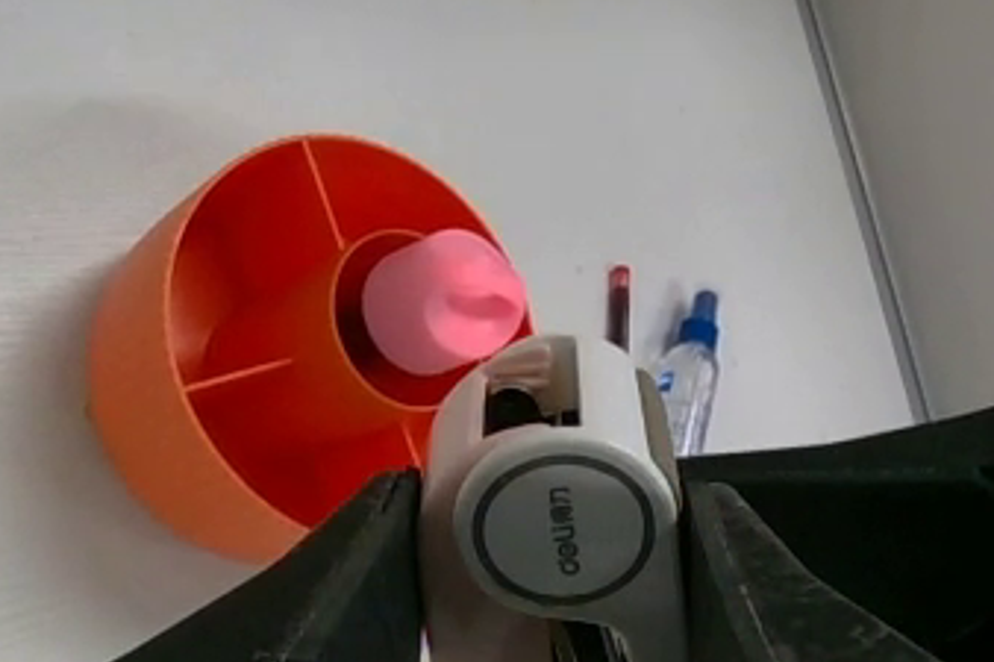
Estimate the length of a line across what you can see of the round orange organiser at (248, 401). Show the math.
Real span ≈ 15.6 cm
Edges: (138, 494), (445, 186)
Span in the image = √((445 − 138)² + (494 − 186)²) = 435 px
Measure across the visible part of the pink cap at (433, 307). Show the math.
Real span ≈ 4.9 cm
Edges: (371, 339), (513, 268)
Span in the image = √((513 − 371)² + (339 − 268)²) = 159 px
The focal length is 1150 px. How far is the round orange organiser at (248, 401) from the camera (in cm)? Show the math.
Depth = focal length × real span / span in the image = 1150 × 15.6 / 435 = 41.2 cm
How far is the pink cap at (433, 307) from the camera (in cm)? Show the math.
Depth = focal length × real span / span in the image = 1150 × 4.9 / 159 = 35.4 cm
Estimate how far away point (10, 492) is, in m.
0.394
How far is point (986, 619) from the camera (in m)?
0.196
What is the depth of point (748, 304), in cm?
70.5
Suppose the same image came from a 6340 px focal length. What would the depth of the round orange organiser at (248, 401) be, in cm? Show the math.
Depth = focal length × real span / span in the image = 6340 × 15.6 / 435 = 227.4 cm
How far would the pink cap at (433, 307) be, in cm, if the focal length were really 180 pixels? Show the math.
Depth = focal length × real span / span in the image = 180 × 4.9 / 159 = 5.5 cm
